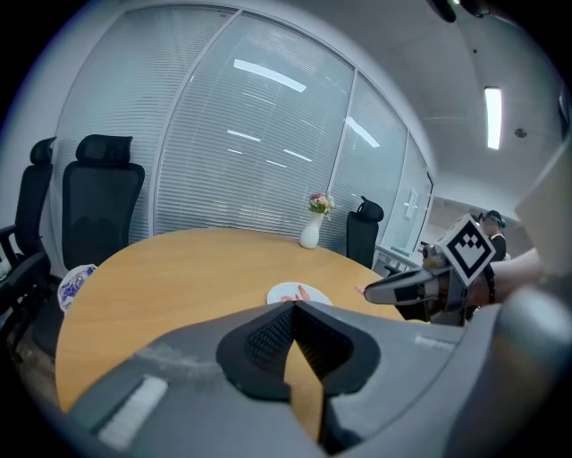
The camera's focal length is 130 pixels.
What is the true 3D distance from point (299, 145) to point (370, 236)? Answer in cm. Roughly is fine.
90 cm

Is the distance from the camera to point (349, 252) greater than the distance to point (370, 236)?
No

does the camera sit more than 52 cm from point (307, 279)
No

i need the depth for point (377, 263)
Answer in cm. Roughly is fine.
143 cm

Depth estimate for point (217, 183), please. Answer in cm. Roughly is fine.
68 cm

